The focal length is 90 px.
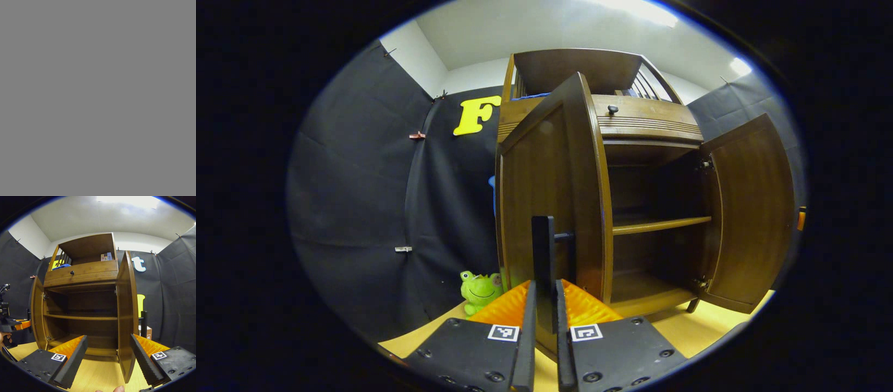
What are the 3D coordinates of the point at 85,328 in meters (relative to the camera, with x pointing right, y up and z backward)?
(-0.131, -0.398, -0.819)

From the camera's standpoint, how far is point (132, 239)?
1.40m

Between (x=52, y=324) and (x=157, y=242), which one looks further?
(x=157, y=242)

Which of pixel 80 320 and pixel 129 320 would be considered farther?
pixel 80 320

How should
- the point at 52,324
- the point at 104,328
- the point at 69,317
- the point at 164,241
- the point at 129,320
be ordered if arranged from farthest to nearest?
the point at 164,241 > the point at 104,328 > the point at 52,324 > the point at 69,317 > the point at 129,320

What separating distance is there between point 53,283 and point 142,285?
0.94 m

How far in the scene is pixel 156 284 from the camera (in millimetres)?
919

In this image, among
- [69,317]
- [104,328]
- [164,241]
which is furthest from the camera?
[164,241]

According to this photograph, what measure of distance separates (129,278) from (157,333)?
3.575ft

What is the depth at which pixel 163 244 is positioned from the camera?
4.124 feet

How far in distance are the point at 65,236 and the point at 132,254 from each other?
184.8 centimetres

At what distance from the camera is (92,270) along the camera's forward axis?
51.5 centimetres

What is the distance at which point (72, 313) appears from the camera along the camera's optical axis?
85.0 centimetres

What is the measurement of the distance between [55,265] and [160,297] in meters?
1.53

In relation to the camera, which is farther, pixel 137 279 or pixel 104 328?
pixel 137 279

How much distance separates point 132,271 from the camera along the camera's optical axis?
177 mm

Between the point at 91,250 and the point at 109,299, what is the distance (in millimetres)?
645

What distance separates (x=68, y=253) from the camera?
3.011 feet

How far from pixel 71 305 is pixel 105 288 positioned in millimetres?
467

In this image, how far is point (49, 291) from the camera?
63.6 centimetres

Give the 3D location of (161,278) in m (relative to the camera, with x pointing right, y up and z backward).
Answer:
(0.829, 0.245, -0.917)

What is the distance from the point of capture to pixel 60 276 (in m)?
0.57

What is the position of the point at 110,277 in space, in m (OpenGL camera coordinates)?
(0.066, 0.106, -0.476)
